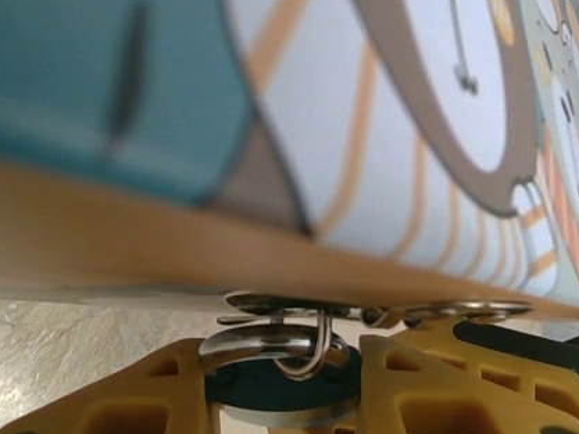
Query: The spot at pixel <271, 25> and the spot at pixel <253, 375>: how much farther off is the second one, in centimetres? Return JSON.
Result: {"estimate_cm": 4.4}
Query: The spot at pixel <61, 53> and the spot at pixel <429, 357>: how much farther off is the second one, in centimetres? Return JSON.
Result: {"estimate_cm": 5.2}
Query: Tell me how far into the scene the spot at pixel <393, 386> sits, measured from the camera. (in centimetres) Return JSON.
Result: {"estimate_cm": 7.6}
